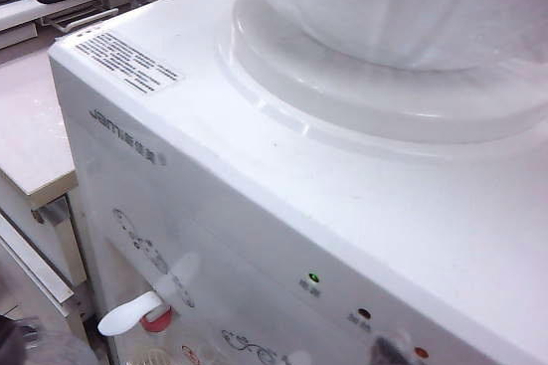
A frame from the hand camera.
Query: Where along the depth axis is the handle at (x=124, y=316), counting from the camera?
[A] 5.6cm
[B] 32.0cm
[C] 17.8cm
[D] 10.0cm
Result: B
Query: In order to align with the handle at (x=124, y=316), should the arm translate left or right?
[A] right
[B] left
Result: B
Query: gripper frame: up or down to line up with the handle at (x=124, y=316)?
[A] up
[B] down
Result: B
